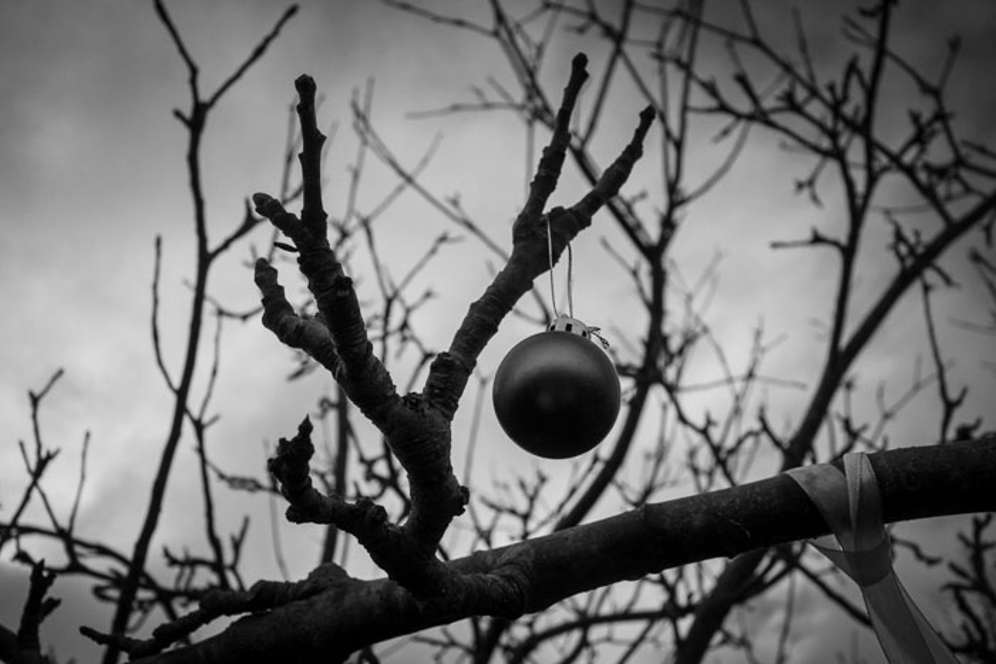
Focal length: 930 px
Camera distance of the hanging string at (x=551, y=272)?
47.9 centimetres

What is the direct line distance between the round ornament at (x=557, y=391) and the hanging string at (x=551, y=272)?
8.2 centimetres

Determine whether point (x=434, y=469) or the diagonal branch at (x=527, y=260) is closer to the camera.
point (x=434, y=469)

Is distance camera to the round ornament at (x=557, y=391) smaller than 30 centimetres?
no

